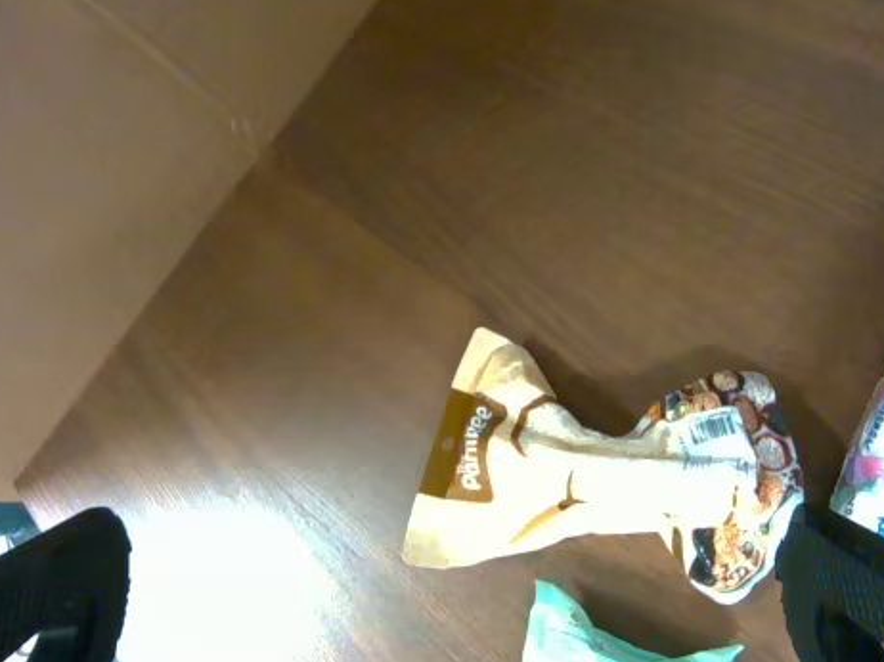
Operator: distance from fingertips to the tan snack bag at (534,483)?
Options: 39 cm | 27 cm
Robot: 27 cm
